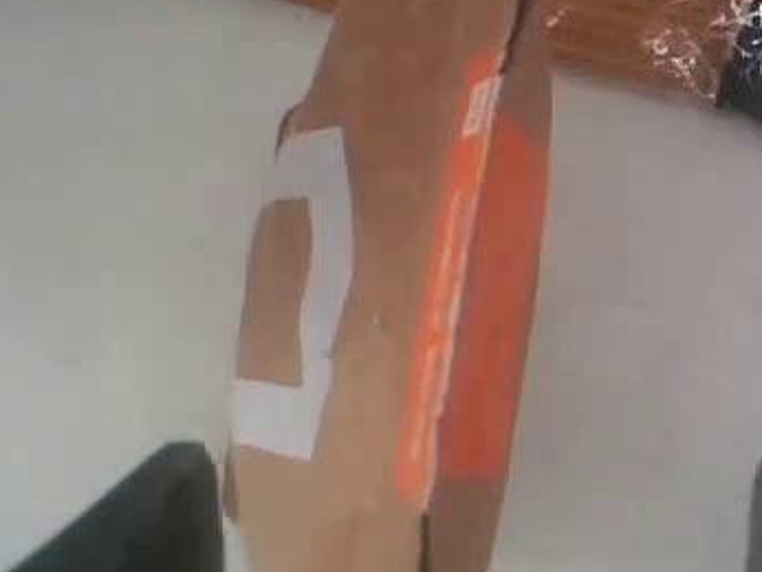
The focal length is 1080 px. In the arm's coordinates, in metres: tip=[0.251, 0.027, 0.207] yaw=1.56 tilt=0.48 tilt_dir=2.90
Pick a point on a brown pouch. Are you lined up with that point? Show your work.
Brown pouch: pixel (395, 243)
Where the gripper would land: (437, 478)
Gap right in the picture ~ -0.006 m
Gap up in the picture ~ 0.038 m
Picture right, in the arm's axes = (cos(yaw), sin(yaw)) = (cos(1.56), sin(1.56)) = (0.011, 1.000)
Picture up, in the arm's axes = (-sin(yaw), cos(yaw)) = (-1.000, 0.011)
Move = gap right * picture right + gap up * picture up = -0.006 * (0.011, 1.000) + 0.038 * (-1.000, 0.011) = (-0.038, -0.006) m
Target = tip + move = (0.251, 0.027) + (-0.038, -0.006) = (0.213, 0.021) m
Length of the move = sqrt((-0.038)**2 + (-0.006)**2) = 0.038 m
Lined up (within 0.02 m)? 0.038 >= 0.02, so no
